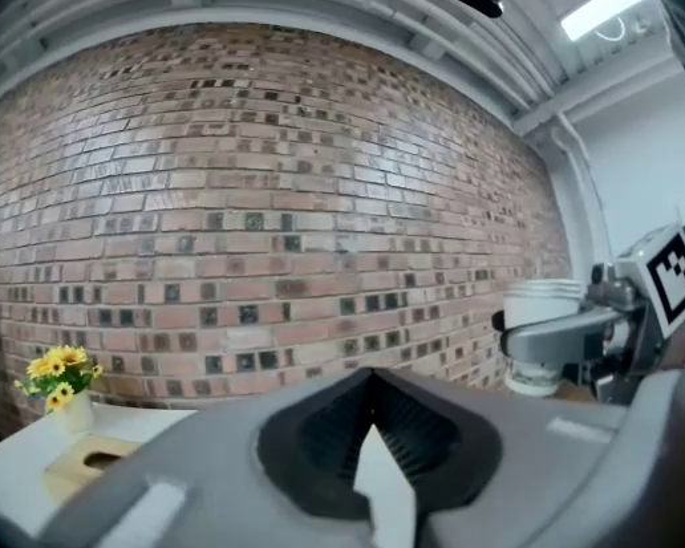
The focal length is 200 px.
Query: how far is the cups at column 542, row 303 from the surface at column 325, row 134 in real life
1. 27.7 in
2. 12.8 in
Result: 1.
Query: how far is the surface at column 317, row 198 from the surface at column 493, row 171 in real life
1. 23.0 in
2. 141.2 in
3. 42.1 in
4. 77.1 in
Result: 3.
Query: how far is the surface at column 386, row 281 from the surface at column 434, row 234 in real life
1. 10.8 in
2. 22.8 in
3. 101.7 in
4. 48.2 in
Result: 1.
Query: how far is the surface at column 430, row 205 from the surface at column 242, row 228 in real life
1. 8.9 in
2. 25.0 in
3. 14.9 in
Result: 2.
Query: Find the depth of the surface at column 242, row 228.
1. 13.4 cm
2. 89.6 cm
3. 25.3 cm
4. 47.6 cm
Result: 4.
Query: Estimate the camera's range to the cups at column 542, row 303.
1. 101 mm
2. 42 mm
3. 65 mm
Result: 1.
